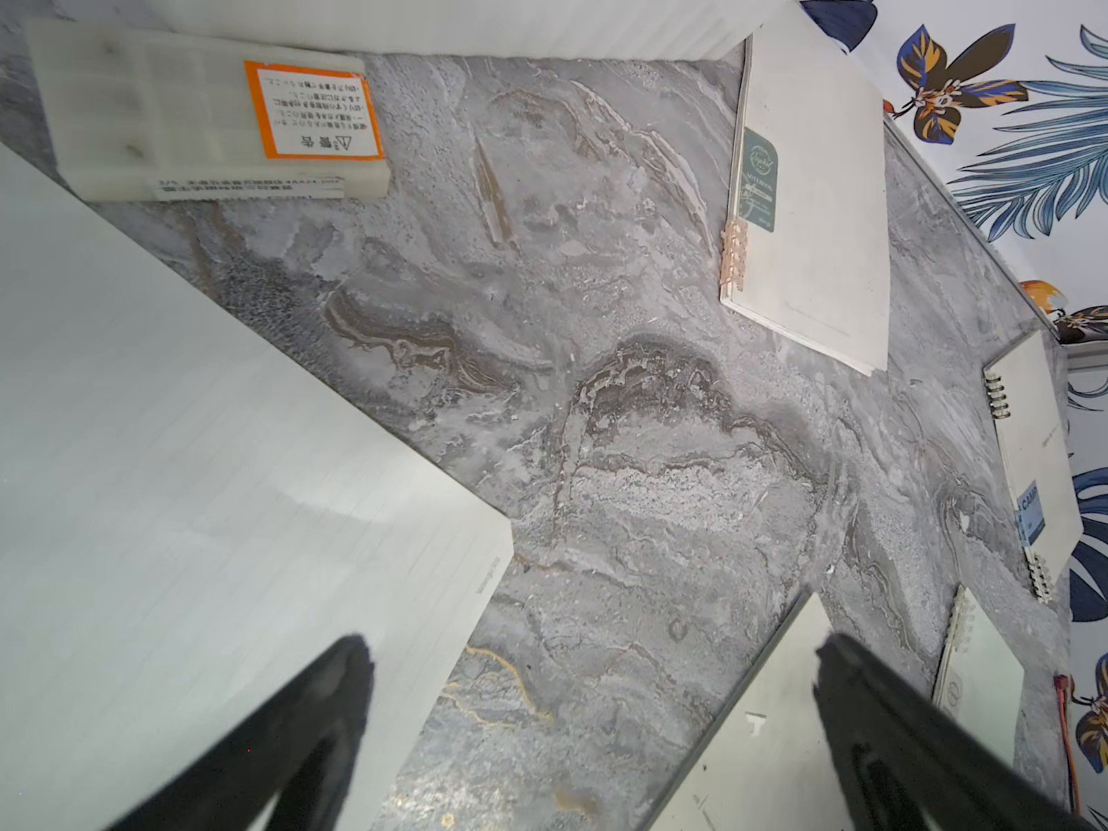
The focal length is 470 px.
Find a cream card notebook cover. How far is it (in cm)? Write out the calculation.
Location: (1017, 377)
Edges: (1011, 348), (1060, 572)
Size in pixels = √((1060 − 1011)² + (572 − 348)²) = 229 px
Physical size ≈ 25.9 cm
Depth = focal length × physical size / size in pixels = 470 × 25.9 / 229 = 53.2 cm
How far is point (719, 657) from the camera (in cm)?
28.3
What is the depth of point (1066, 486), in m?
0.613
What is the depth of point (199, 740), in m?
0.160
